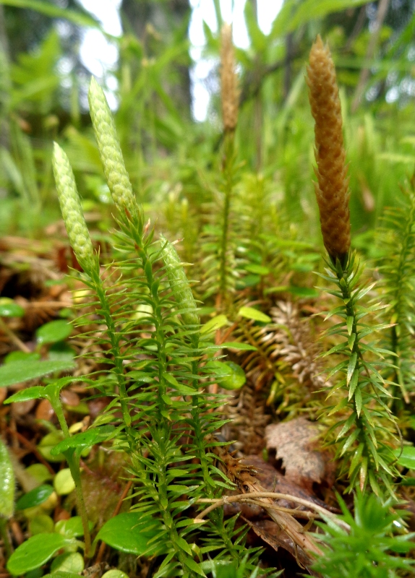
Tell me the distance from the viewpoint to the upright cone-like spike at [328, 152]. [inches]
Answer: Estimated at 2.6 inches.
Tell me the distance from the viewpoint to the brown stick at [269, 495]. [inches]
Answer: Estimated at 2.8 inches.
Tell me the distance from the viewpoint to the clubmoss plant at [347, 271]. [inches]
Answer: Estimated at 2.9 inches.
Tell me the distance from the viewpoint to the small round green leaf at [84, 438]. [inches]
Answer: Estimated at 2.8 inches.
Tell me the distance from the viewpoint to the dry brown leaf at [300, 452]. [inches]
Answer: Estimated at 3.5 inches.
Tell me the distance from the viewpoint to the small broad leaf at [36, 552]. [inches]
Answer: Estimated at 2.9 inches.
